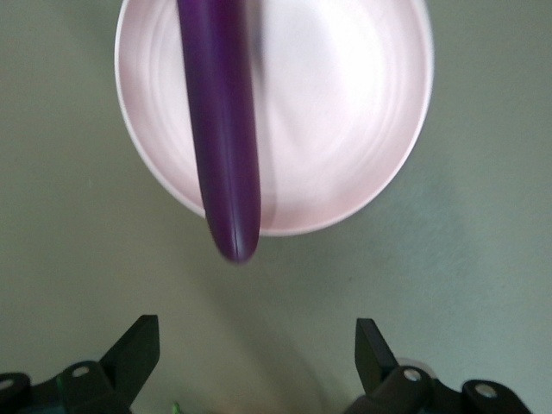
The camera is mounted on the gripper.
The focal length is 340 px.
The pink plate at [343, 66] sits 6.7 inches from the gripper's fingertips.
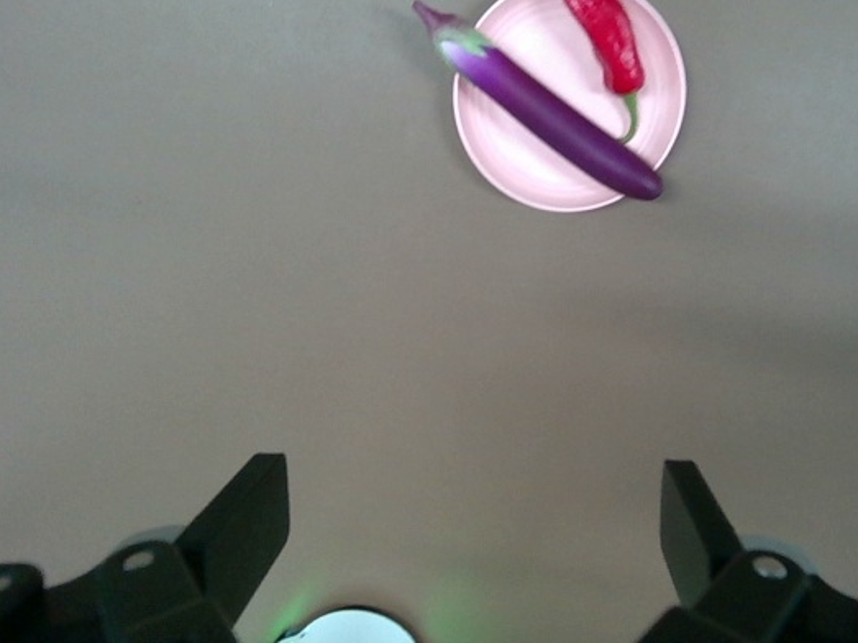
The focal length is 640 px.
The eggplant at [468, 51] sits 15.8 inches from the gripper's fingertips.
